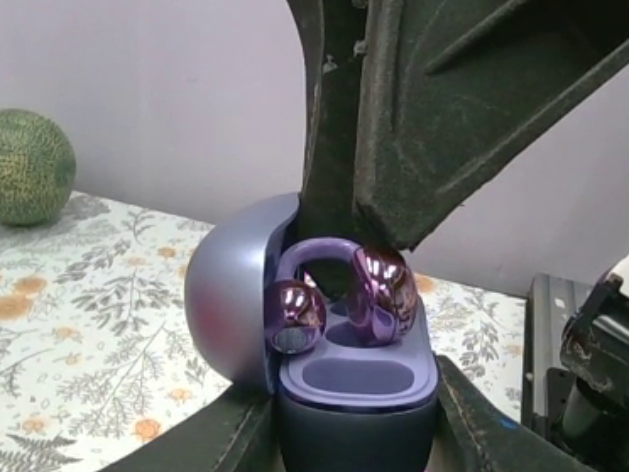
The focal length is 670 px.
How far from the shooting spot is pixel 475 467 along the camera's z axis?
0.08 meters

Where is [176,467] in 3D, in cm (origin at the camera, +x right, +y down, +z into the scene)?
(-1.7, 2.9, 8.1)

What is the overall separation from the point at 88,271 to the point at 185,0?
1.036 feet

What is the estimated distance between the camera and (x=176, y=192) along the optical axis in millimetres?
864

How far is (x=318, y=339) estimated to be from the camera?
0.12m

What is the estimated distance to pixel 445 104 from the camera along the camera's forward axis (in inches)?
5.02

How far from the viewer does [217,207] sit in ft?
2.81

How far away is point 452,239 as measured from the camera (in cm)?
79.1

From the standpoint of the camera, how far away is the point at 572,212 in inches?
29.02

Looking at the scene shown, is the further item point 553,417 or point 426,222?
point 553,417

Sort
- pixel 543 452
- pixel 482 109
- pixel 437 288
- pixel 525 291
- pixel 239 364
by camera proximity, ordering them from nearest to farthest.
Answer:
pixel 543 452 < pixel 239 364 < pixel 482 109 < pixel 437 288 < pixel 525 291

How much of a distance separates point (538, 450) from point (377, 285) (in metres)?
0.04

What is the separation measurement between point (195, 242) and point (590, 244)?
1.492 feet

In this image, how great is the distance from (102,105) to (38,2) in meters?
0.13

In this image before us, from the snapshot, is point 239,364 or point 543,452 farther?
point 239,364

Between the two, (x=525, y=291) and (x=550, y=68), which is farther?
(x=525, y=291)

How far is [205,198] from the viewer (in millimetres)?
855

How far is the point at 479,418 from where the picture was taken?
9.8 cm

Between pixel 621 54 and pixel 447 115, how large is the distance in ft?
0.15

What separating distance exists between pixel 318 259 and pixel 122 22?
75.0cm

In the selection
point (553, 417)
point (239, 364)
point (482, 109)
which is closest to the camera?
point (239, 364)

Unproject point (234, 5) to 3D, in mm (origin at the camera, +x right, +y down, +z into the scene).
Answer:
(-86, -248, 748)

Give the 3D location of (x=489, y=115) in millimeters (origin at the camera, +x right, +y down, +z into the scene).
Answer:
(34, -23, 130)
